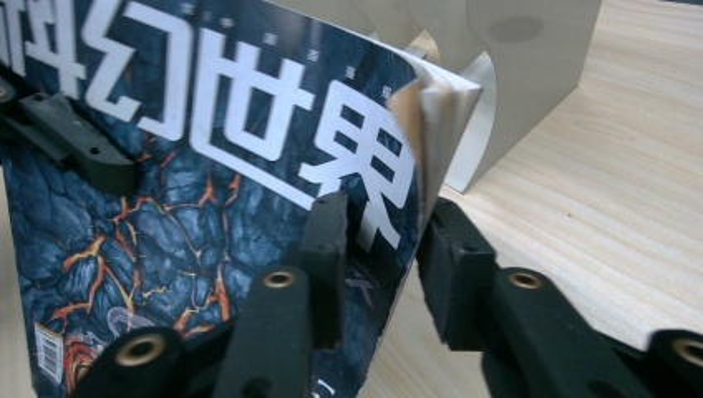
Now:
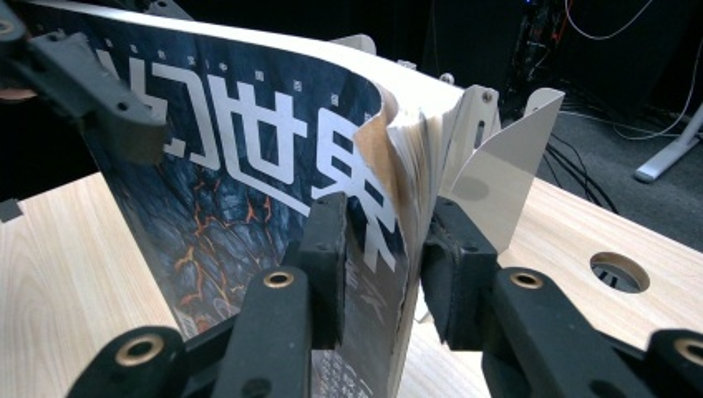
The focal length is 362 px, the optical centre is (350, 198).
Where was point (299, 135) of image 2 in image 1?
moved
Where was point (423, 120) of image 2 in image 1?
moved
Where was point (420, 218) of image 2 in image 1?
moved
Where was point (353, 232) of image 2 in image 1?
moved
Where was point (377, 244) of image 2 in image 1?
moved
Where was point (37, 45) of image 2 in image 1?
moved
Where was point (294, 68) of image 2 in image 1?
moved
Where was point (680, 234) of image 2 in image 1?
out of view
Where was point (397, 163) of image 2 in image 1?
moved
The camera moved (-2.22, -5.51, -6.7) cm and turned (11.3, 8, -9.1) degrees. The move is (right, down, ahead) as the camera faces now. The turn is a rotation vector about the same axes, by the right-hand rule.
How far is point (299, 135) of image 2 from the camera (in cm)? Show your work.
In image 1: it moved, so can't triangulate
Depth by eye: about 9.9 cm
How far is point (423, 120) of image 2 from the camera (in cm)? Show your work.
In image 1: it moved, so can't triangulate
Depth by eye: about 6.9 cm
